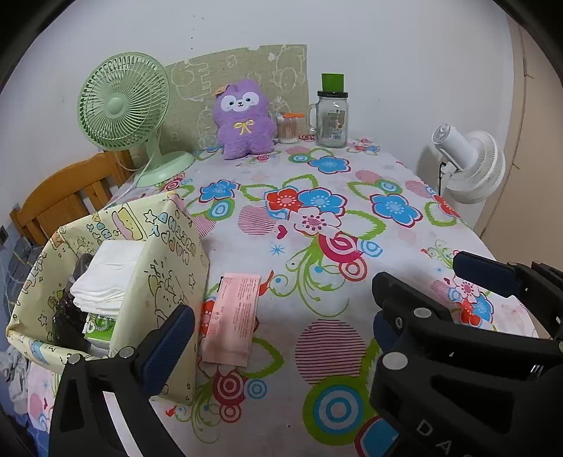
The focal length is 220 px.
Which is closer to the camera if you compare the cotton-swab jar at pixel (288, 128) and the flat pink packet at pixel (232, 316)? The flat pink packet, by the look of it.
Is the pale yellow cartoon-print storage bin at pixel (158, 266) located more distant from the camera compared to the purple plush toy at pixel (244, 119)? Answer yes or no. no
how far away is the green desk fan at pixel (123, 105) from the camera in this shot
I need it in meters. 0.255 meters from the camera.
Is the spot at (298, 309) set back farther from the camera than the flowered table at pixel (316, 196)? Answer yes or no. no
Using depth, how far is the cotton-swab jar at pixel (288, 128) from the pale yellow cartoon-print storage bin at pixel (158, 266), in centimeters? Looks like 49.1 centimeters.
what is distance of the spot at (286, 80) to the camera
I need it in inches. Depth: 18.4 inches.
